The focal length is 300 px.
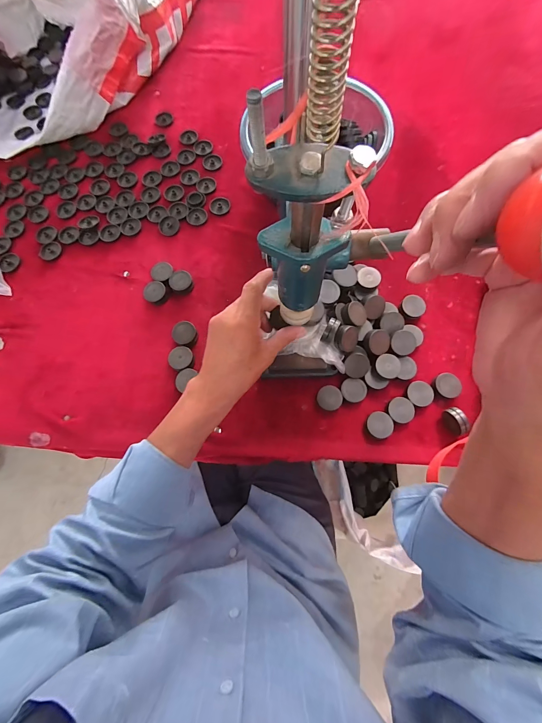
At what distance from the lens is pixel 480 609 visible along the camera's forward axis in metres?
0.219

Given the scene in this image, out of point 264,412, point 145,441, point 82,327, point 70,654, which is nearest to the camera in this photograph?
point 70,654

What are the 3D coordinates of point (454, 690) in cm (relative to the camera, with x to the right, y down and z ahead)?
(12.3, 21.9, 20.8)

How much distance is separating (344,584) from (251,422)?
0.286 meters

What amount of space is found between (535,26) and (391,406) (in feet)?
2.677

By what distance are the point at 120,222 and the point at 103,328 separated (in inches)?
7.18

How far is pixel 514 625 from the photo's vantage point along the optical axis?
0.207m

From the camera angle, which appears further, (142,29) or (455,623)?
(142,29)

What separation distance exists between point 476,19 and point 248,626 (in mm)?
1078

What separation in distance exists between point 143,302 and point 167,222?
0.463ft

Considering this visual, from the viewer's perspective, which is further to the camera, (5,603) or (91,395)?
(91,395)

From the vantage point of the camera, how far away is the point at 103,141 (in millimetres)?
531

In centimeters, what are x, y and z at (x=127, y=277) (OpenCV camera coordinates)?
(-22.3, -13.1, 46.4)

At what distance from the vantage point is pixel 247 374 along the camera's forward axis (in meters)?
0.321

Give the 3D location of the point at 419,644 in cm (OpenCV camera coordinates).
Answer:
(12.3, 23.4, 25.6)

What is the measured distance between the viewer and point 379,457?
0.383 meters

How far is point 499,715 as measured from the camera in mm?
191

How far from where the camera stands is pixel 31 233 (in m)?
0.489

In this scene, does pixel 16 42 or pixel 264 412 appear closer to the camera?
pixel 264 412

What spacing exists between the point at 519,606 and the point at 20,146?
878 millimetres

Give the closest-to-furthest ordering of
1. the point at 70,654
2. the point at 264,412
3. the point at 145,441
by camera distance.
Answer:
the point at 70,654 < the point at 145,441 < the point at 264,412

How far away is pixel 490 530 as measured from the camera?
19.3 cm

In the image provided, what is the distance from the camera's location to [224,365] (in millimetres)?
310
